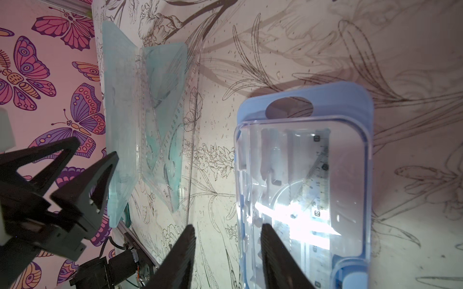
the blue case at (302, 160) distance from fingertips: 0.074 meters
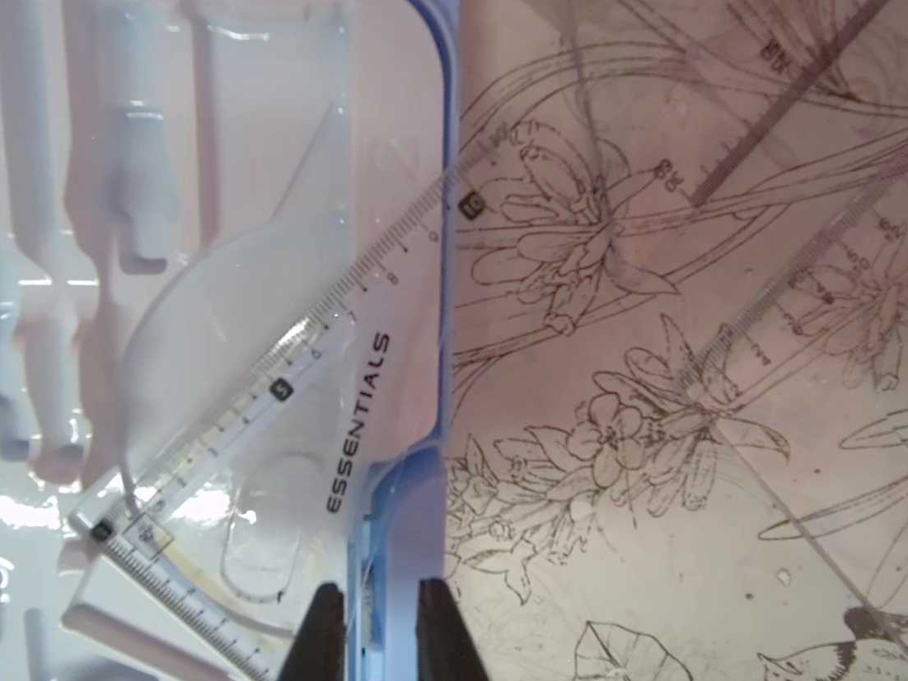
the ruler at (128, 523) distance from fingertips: 0.063 meters
